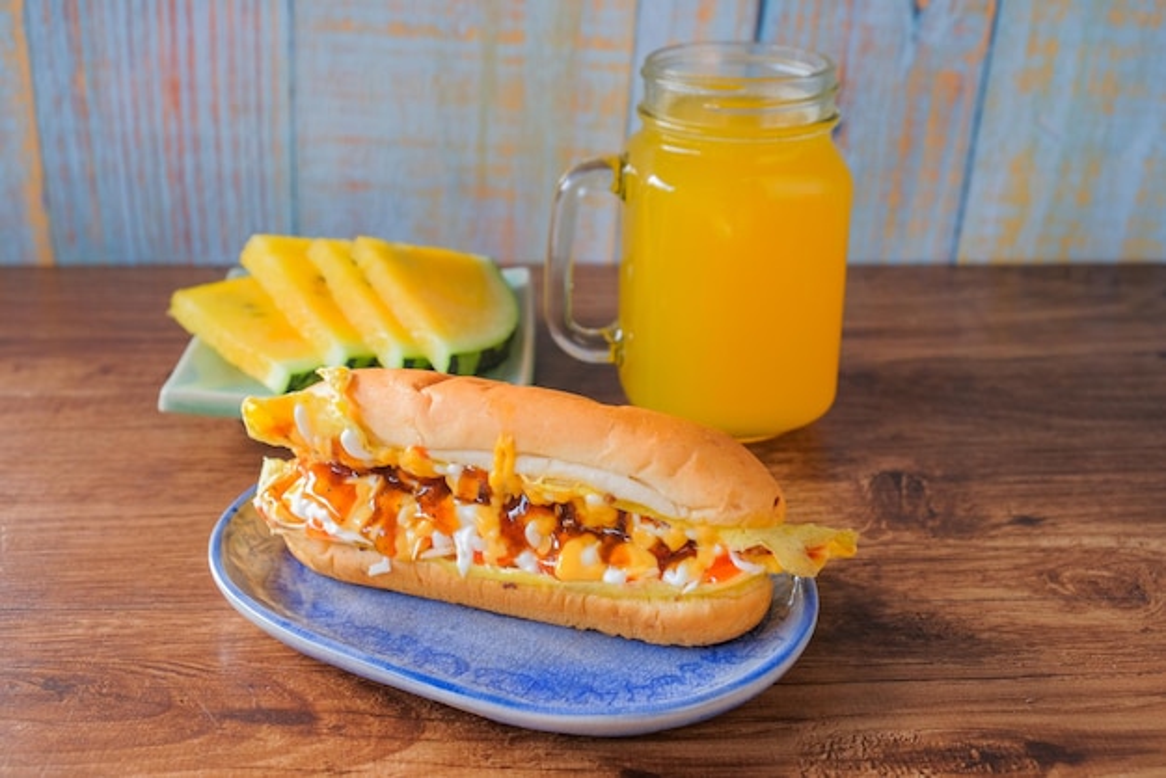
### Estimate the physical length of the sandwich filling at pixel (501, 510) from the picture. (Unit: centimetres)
That's around 18.2 cm.

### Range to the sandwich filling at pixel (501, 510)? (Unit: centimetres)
That's 61.6 cm.

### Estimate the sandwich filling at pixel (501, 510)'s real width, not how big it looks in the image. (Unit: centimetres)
roughly 4.1 cm

